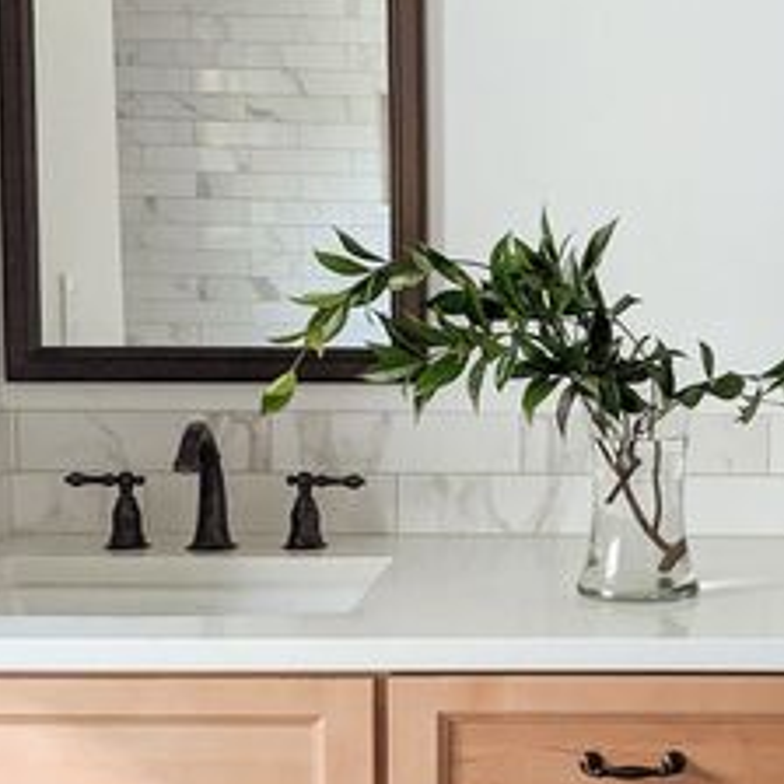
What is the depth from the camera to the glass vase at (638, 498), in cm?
212.5
